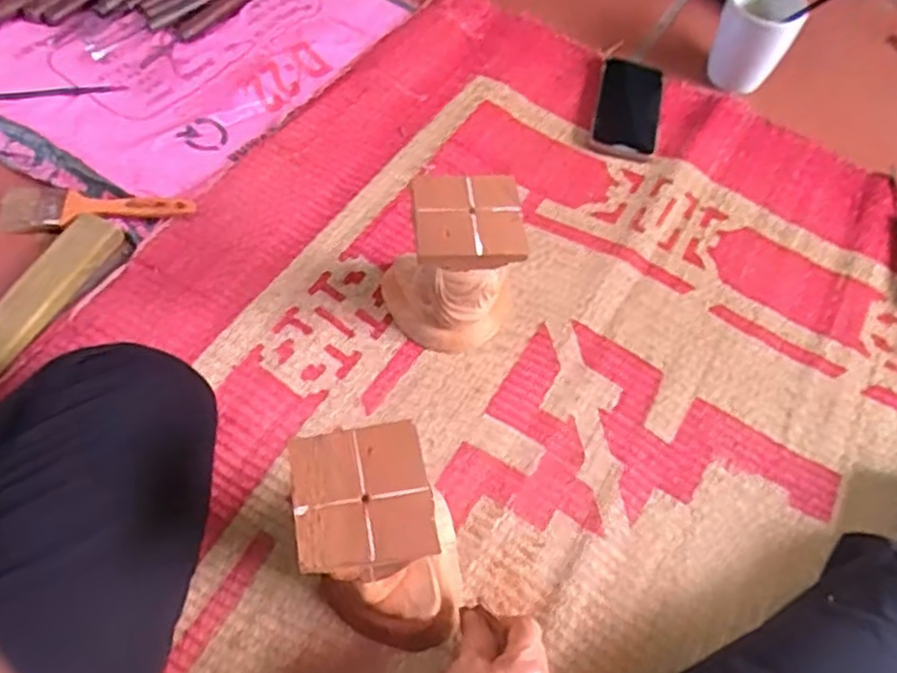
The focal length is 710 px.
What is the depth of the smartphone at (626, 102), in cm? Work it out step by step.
Edges: (637, 62), (619, 156)
True size parallel to the image plane ≈ 10.8 cm
Size in the image = √((637 − 619)² + (156 − 62)²) = 96 px
Depth = focal length × true size ÷ size in the image = 710 × 10.8 ÷ 96 = 79.9 cm
